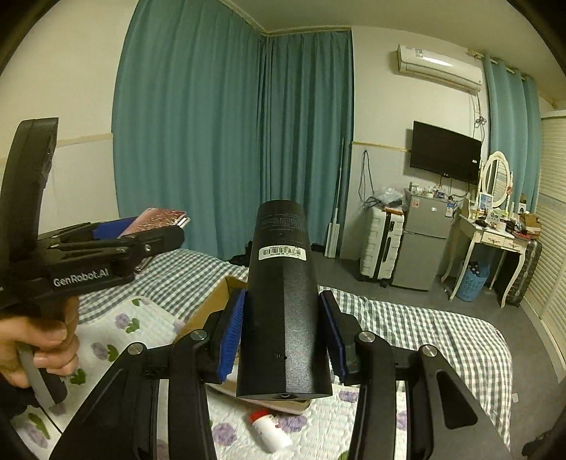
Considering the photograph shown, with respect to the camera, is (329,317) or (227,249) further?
(227,249)

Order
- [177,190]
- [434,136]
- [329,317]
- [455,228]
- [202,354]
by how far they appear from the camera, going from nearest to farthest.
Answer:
[202,354] < [329,317] < [177,190] < [434,136] < [455,228]

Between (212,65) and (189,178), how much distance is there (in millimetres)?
879

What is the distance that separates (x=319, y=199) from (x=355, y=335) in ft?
7.084

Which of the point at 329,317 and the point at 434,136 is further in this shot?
the point at 434,136

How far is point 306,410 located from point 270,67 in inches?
100.42

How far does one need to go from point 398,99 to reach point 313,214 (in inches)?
57.37

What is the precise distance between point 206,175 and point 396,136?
1651 mm

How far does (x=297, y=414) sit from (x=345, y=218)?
198.9cm

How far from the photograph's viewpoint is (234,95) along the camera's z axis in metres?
1.515

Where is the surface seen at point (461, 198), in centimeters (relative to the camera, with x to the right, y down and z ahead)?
(166.2, -36.2, 150.0)

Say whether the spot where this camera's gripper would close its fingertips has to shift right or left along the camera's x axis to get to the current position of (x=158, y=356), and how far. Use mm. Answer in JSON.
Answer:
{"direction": "left", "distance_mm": 48}

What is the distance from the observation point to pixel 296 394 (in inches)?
2.78

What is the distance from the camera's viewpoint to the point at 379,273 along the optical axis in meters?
1.688

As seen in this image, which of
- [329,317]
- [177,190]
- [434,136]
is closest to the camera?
[329,317]

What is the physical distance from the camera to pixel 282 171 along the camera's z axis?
2.186 meters

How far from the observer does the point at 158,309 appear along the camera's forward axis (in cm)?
43.3

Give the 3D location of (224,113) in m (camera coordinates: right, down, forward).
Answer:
(-0.450, -0.970, 1.463)

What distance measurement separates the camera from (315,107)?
5.950 feet

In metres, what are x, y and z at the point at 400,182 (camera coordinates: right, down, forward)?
(1.082, -0.500, 1.738)

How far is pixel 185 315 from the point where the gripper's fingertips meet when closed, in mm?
400

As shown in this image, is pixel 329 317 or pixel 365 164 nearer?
pixel 329 317

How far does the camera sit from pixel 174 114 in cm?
106.0

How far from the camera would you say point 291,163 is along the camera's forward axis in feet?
6.995

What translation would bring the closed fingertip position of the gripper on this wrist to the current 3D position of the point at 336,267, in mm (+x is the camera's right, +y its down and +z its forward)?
(514, 249, 1900)

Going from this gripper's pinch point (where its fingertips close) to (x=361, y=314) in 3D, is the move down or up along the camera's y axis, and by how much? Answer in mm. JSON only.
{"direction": "down", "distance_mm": 140}

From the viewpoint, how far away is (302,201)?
2.232m
